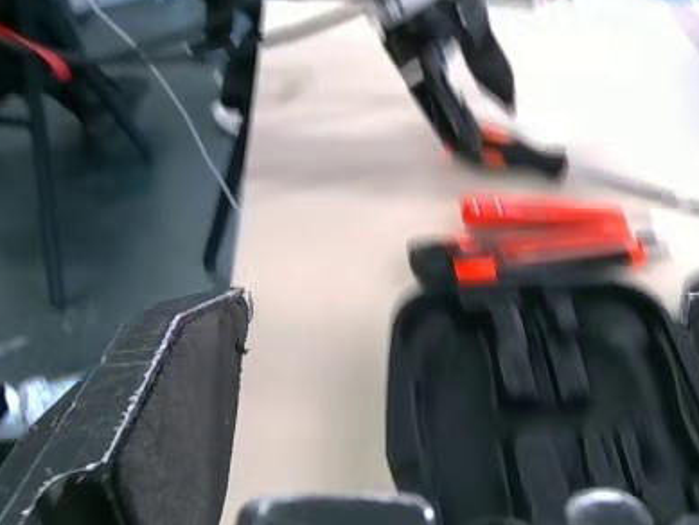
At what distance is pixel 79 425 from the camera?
6.4 centimetres

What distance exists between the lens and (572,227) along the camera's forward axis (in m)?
0.424

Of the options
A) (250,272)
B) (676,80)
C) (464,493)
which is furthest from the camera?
(676,80)

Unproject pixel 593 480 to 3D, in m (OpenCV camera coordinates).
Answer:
(0.099, 0.088, 0.278)

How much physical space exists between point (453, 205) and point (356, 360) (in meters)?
0.138

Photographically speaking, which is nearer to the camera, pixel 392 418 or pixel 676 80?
pixel 392 418

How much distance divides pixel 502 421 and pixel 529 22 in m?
0.458

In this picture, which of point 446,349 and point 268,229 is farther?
point 268,229

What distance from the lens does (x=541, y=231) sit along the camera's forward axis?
1.397 feet

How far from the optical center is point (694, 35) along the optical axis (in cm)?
63.9

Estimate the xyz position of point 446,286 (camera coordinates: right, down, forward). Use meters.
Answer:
(0.050, 0.012, 0.360)

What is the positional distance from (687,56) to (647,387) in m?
0.406

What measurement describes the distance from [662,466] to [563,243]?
157mm

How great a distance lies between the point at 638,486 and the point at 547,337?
0.290 feet

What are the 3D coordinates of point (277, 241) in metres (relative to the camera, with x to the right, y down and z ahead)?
(-0.040, -0.012, 0.428)

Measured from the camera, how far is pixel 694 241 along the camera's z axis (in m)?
0.419

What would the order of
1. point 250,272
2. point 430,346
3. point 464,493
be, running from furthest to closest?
point 250,272, point 430,346, point 464,493

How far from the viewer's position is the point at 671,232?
0.426m

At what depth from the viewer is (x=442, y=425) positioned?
311mm

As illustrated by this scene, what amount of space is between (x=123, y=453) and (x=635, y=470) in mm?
268

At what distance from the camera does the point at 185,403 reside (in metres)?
0.076

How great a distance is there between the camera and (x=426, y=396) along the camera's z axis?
319 mm
